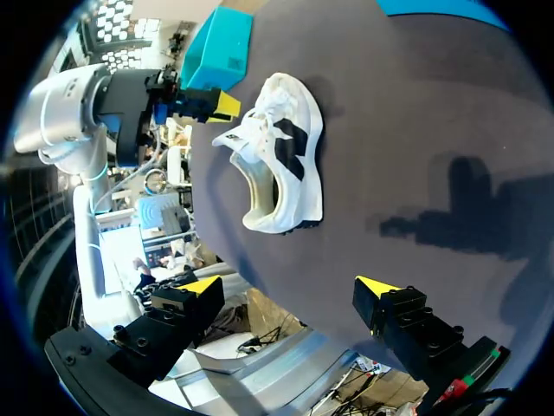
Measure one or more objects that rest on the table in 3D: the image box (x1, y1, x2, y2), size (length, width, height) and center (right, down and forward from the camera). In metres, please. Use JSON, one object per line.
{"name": "white sneaker", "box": [213, 73, 323, 234], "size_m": [0.259, 0.089, 0.126], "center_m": [0.002, -0.098, 0.270]}

